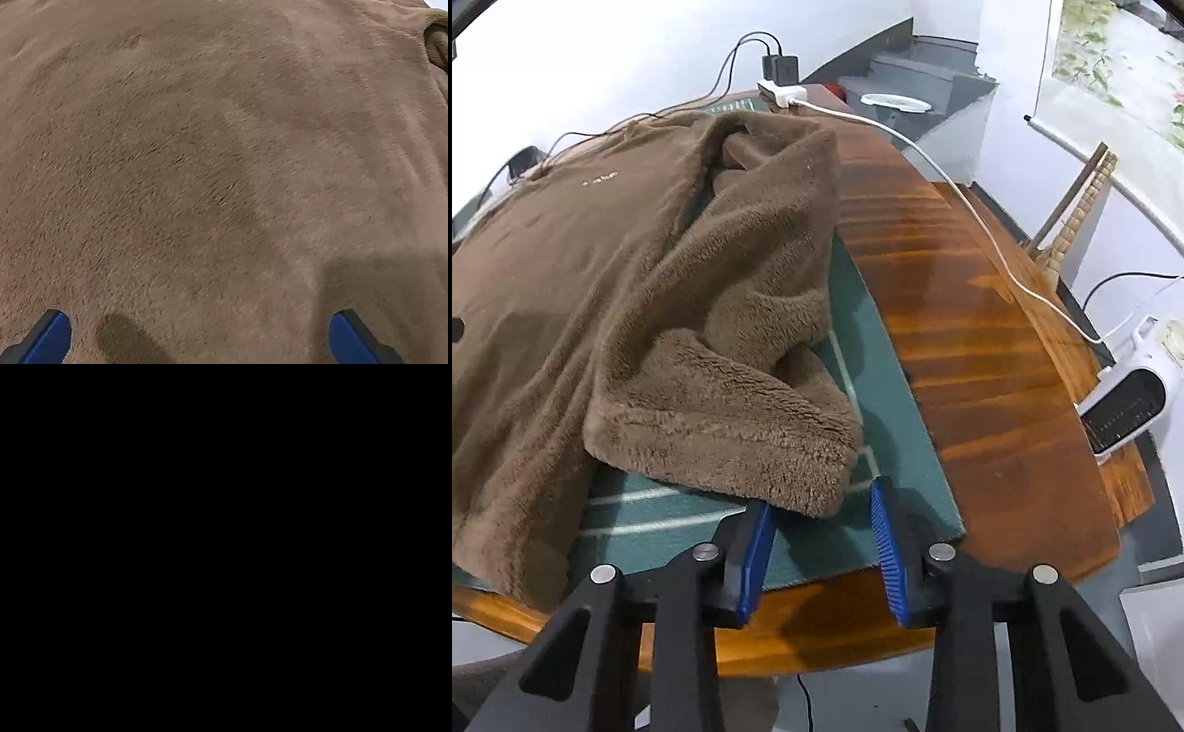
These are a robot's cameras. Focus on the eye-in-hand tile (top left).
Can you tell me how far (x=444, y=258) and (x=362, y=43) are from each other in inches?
7.17

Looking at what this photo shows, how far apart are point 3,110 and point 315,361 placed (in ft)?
0.825

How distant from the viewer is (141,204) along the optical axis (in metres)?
0.155

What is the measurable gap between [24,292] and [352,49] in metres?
0.284

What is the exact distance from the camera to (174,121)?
0.178 meters

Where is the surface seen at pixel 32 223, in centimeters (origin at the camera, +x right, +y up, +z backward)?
(-10.5, -2.0, -14.4)

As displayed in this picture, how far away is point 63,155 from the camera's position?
16.4 cm

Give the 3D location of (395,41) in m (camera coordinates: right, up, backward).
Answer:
(0.153, 0.129, -0.224)

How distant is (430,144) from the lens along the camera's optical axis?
0.624 ft

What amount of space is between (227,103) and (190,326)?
5.09 inches

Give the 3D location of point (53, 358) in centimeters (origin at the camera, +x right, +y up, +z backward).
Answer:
(-5.8, -5.9, -8.1)

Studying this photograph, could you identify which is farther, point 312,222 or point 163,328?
point 312,222

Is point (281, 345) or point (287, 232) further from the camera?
point (287, 232)

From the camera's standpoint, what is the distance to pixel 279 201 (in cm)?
16.1

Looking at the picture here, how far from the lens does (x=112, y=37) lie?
0.212 m

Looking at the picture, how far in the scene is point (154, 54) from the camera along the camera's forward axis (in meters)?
0.204

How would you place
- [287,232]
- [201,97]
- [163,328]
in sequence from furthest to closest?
1. [201,97]
2. [287,232]
3. [163,328]

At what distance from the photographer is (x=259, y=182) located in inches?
6.51

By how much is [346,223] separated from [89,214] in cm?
13.8

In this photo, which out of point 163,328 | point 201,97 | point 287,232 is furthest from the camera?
point 201,97

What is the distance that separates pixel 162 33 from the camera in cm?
21.5

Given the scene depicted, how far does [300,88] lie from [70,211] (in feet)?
0.532
